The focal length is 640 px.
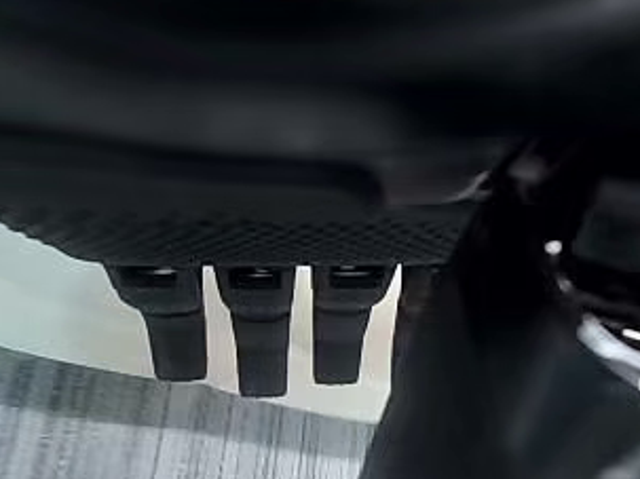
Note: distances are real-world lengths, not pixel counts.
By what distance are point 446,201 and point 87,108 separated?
0.125ft

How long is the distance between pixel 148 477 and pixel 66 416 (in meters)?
0.094

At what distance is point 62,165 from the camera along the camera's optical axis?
2.59 inches

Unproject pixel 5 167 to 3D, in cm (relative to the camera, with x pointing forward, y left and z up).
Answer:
(6.6, 3.1, 0.7)

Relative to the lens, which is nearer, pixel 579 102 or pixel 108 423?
pixel 579 102

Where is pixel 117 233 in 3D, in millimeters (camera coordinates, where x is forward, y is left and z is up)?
(82, 26, 1)

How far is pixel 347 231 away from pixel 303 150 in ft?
0.072

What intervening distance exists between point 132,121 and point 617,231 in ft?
0.155

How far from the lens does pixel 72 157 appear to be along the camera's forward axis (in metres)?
0.065

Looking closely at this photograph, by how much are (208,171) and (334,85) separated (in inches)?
0.63

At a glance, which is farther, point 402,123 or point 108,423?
point 108,423

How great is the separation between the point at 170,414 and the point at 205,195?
1.880 ft

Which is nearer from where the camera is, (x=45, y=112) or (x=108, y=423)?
(x=45, y=112)

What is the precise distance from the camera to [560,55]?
2.17 inches

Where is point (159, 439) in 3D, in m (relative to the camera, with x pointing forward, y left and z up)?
(0.588, 0.153, -0.191)

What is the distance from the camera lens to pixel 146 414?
23.18 inches

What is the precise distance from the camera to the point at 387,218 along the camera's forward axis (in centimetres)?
7.7

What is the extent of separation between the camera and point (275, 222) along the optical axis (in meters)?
0.075

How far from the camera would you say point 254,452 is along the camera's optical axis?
2.052 feet

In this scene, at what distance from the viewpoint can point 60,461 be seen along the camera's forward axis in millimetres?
549

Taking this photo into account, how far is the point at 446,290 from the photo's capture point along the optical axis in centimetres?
7.4
